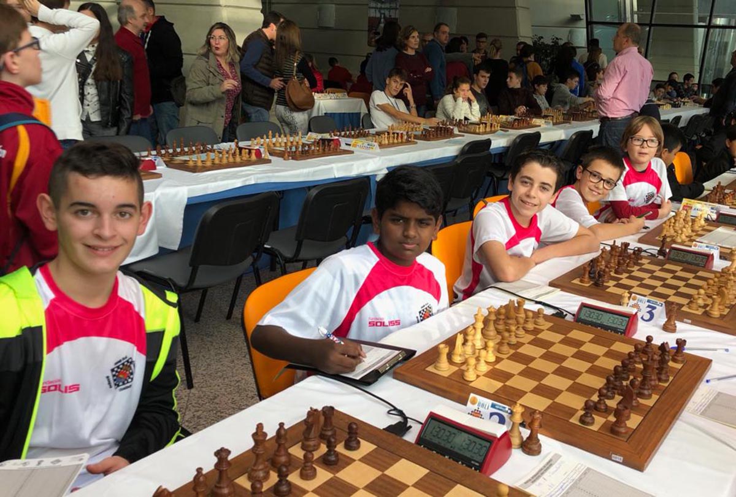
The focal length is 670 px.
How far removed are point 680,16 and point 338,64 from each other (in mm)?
8711

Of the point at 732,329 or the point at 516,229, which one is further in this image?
the point at 516,229

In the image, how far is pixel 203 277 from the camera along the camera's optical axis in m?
3.28

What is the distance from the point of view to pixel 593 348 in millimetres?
1864

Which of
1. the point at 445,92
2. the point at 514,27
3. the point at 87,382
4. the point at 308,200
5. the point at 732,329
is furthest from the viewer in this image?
the point at 514,27

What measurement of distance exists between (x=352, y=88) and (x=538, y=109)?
3.11 metres

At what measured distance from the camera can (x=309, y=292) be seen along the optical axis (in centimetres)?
198

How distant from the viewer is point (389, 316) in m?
2.15

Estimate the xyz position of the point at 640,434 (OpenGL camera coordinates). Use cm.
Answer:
(58, -40, -142)

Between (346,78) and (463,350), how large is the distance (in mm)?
10794

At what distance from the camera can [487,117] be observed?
710 centimetres

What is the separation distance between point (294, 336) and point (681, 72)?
17284 mm

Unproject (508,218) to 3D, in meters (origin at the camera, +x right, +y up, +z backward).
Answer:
(0.60, 0.13, -2.88)

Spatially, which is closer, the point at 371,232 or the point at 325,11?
the point at 371,232

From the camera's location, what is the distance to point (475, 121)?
22.5 feet

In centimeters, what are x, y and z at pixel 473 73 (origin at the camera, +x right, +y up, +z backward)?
(165, 273, -1047)

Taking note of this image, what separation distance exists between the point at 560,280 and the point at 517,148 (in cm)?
404

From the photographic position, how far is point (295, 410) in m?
1.51

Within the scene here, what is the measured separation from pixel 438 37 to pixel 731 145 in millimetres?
4293

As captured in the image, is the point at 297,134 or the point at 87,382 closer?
the point at 87,382

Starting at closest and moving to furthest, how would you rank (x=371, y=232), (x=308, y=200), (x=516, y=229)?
(x=516, y=229)
(x=308, y=200)
(x=371, y=232)

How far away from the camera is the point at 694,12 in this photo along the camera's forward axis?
16.0 meters

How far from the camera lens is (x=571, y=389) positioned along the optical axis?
162 cm
